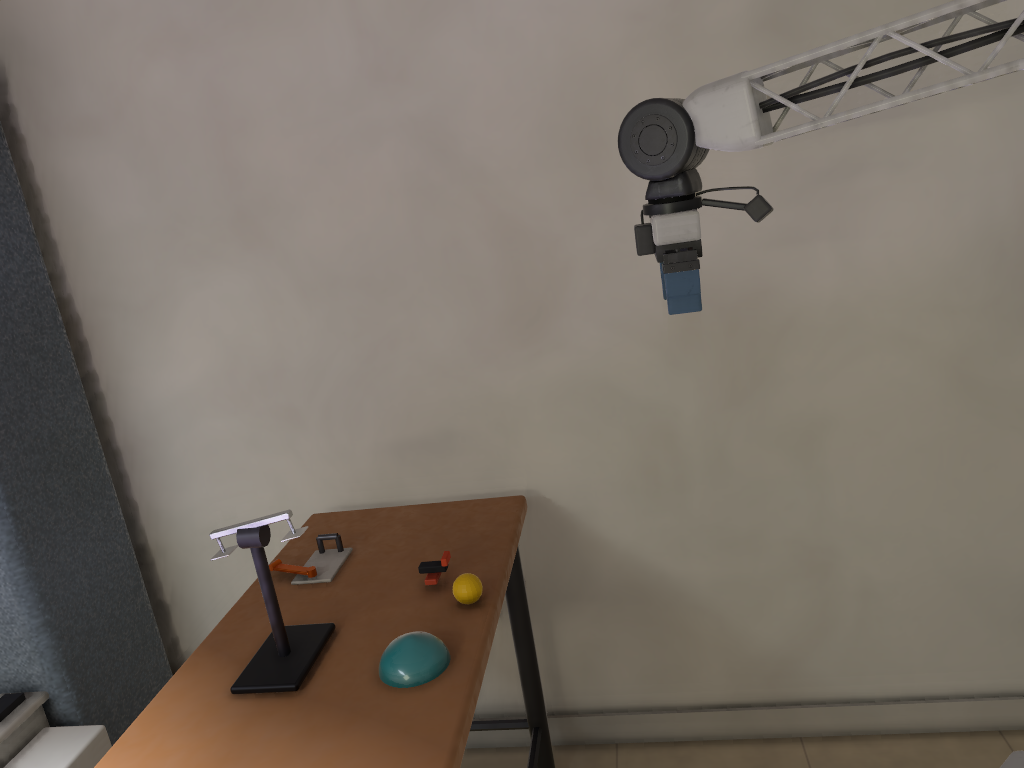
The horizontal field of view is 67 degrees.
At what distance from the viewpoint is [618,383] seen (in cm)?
184.7

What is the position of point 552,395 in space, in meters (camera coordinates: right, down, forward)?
(0.098, 0.028, 1.877)

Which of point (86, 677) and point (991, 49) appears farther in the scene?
point (86, 677)

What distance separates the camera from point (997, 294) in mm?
1680

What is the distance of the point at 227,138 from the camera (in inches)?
71.13

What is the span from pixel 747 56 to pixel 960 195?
21.25 inches

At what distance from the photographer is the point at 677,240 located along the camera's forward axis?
35.27 inches

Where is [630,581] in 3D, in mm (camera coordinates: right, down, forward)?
(305, 509, 1989)

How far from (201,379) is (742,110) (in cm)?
159.1

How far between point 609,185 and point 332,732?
48.06 inches

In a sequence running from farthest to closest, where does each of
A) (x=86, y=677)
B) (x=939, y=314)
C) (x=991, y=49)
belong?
(x=86, y=677), (x=939, y=314), (x=991, y=49)

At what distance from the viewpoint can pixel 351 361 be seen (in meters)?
1.921

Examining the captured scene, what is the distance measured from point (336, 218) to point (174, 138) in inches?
16.77

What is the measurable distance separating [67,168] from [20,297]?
0.341 m

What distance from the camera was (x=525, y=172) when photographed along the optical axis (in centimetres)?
173.9

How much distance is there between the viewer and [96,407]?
2053mm

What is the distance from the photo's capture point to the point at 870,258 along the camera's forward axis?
1.694 metres

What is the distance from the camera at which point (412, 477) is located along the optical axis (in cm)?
198.8

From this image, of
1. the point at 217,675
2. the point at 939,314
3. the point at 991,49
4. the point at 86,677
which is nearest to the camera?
the point at 217,675

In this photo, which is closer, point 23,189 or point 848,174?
point 848,174

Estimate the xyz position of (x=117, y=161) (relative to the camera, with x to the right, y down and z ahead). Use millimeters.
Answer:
(-949, -535, 1857)

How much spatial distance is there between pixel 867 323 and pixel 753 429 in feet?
1.137

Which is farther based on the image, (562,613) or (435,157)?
(562,613)
